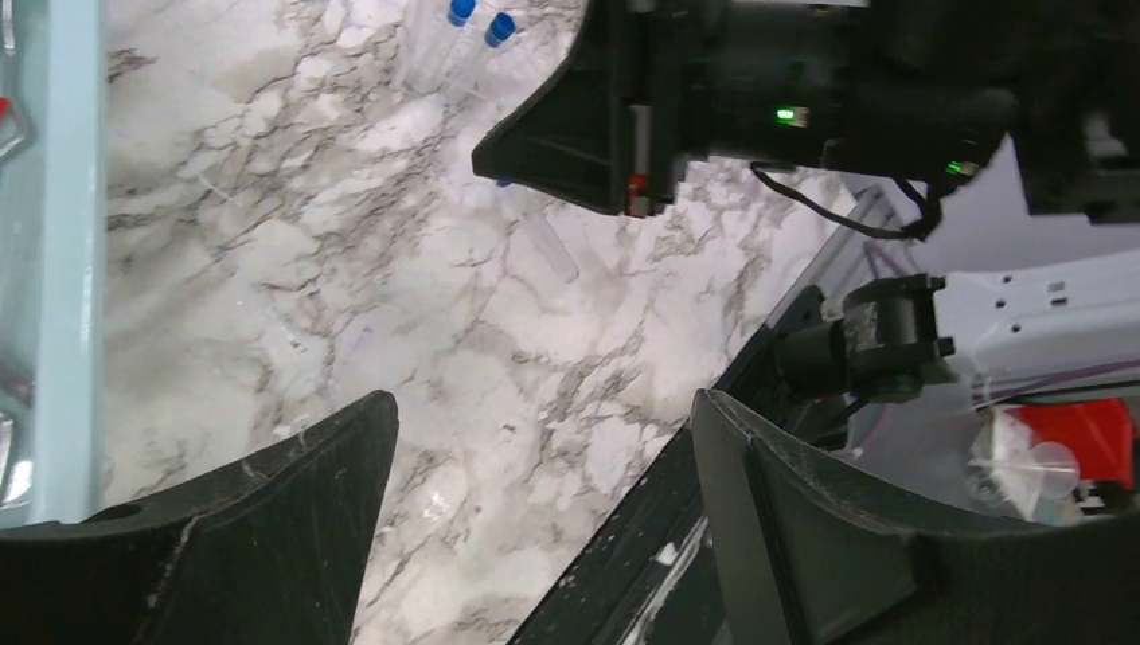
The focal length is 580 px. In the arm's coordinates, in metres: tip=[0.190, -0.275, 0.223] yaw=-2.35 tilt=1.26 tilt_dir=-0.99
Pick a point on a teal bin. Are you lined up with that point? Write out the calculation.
Teal bin: at (53, 208)
Where the gripper would land if lowered straight down: (349, 466)
Offset right in the picture ≈ -0.116 m
Offset up in the picture ≈ 0.049 m
Picture right, in the arm's axes = (cos(yaw), sin(yaw)) = (cos(-2.35), sin(-2.35)) = (-0.703, -0.711)
Picture up, in the arm's axes = (-sin(yaw), cos(yaw)) = (0.711, -0.703)
Move = offset right × picture right + offset up × picture up = -0.116 × (-0.703, -0.711) + 0.049 × (0.711, -0.703) = (0.116, 0.048) m
New position = tip + move = (0.190, -0.275) + (0.116, 0.048) = (0.306, -0.227) m
Length of the move = √(0.116² + 0.048²) = 0.126 m
Lined up (within 0.02 m)? 0.126 ≥ 0.02, so no
